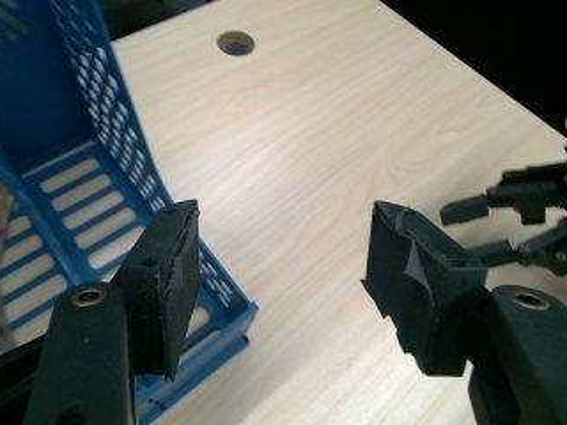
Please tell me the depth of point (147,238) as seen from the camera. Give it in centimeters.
approximately 8.3 cm
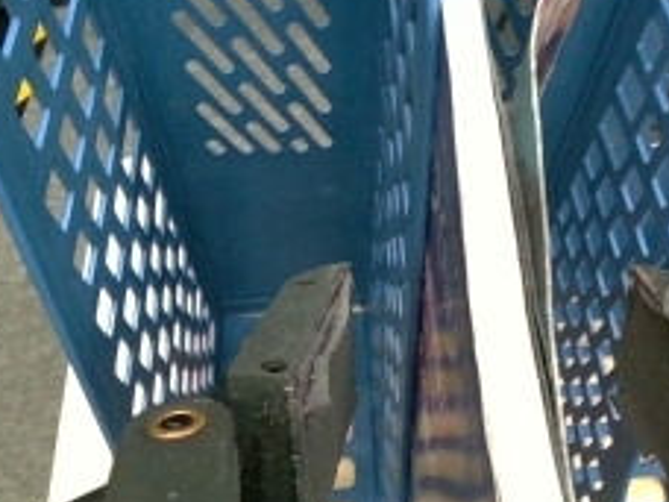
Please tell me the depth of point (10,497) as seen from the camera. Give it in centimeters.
approximately 97.0 cm
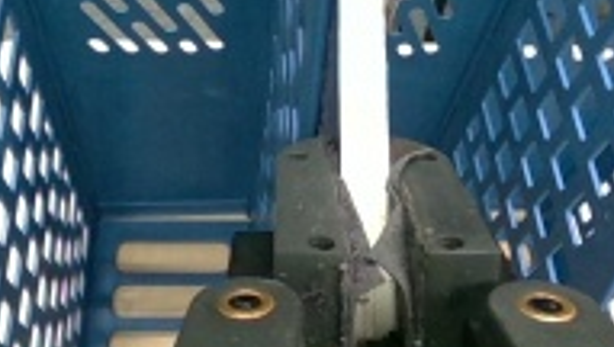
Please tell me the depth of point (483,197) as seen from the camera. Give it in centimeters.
approximately 27.0 cm
